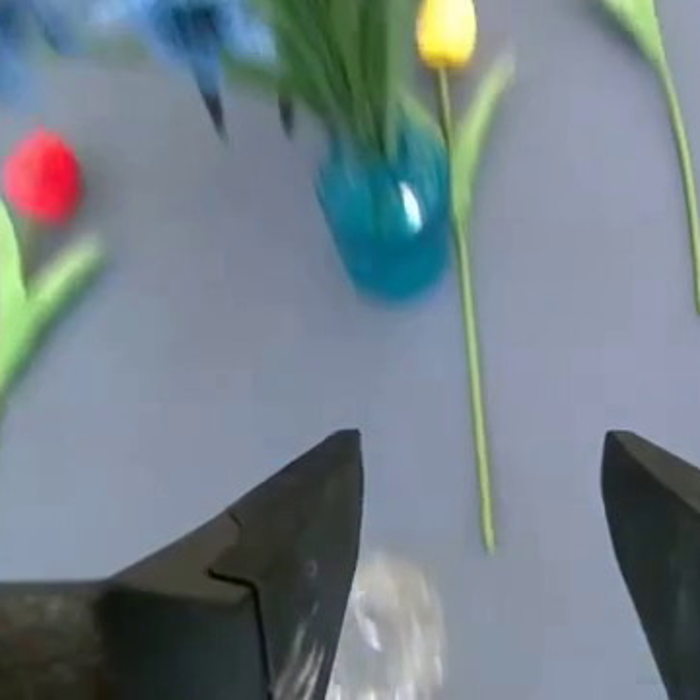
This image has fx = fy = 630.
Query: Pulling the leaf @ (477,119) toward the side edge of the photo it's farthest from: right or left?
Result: Left.
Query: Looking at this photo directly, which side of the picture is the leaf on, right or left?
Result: Right.
